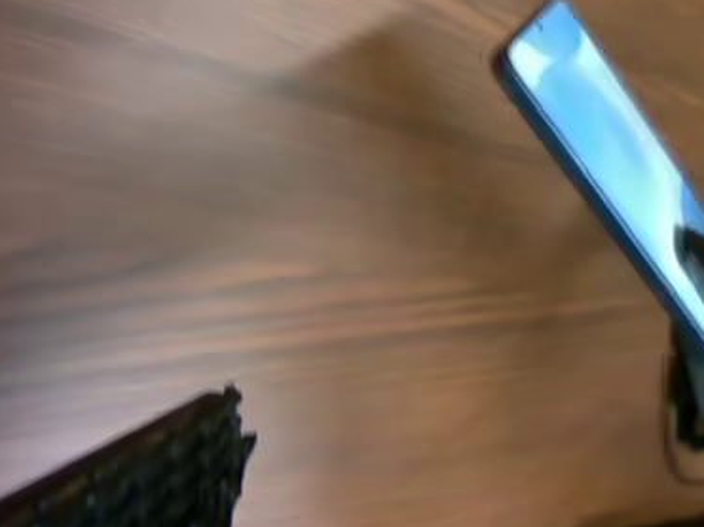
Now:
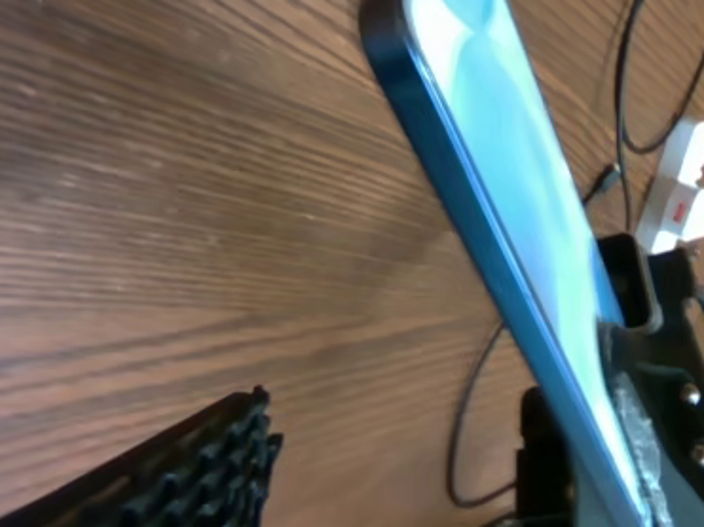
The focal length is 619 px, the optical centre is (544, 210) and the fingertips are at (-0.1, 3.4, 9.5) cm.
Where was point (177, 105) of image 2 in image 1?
[434, 151]
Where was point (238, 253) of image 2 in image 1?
[477, 244]
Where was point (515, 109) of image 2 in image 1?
[599, 102]
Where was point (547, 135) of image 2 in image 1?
[631, 117]
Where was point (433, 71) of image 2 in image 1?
[528, 86]
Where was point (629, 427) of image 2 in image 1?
[702, 294]
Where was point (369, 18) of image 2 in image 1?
[496, 68]
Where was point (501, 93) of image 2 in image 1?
[586, 94]
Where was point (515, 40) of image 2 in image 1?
[600, 64]
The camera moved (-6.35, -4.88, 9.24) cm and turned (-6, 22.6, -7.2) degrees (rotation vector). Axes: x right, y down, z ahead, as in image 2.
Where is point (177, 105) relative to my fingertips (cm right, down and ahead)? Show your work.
In image 1: (434, 151)
Lens distortion: small
With the camera's turn undone = (434, 151) rotated by (6, -22.6, 7.2) degrees = (158, 35)
Shift in y = 35 − 105 = -70 px
Pixels from centre = 35 − 210 = -175 px
Depth = (focal length × move down − pixels from centre × move ahead) ÷ shift = (619 × (-4.88) − (-175) × 9.24) ÷ (-70) = (-3020.72 − (-1617)) ÷ (-70) = -1403.72 ÷ (-70) = 20.1 cm
Right of the camera = (x − centre x) × depth ÷ focal length = (177 − 544) × 20.1 ÷ 619 = -11.9 cm
Down from the camera = (y − centre y) × depth ÷ focal length = (105 − 210) × 20.1 ÷ 619 = -3.4 cm
Offset = (right, down, depth) − fingertips = (-11.9, -3.4, 20.1) − (-0.1, 3.4, 9.5) = (-11.8, -6.8, 10.6) cm
Between the fingers? no
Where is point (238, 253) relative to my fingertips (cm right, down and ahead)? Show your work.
In image 1: (477, 244)
Lens distortion: small
With the camera's turn undone = (477, 244) rotated by (6, -22.6, 7.2) degrees = (204, 152)
Shift in y = 152 − 253 = -101 px
Pixels from centre = 152 − 210 = -58 px
Depth = (focal length × move down − pixels from centre × move ahead) ÷ shift = (619 × (-4.88) − (-58) × 9.24) ÷ (-101) = (-3020.72 − (-535.92)) ÷ (-101) = -2484.8 ÷ (-101) = 24.6 cm
Right of the camera = (x − centre x) × depth ÷ focal length = (238 − 544) × 24.6 ÷ 619 = -12.2 cm
Down from the camera = (y − centre y) × depth ÷ focal length = (253 − 210) × 24.6 ÷ 619 = 1.7 cm
Offset = (right, down, depth) − fingertips = (-12.2, 1.7, 24.6) − (-0.1, 3.4, 9.5) = (-12.1, -1.7, 15.1) cm
Between the fingers? no
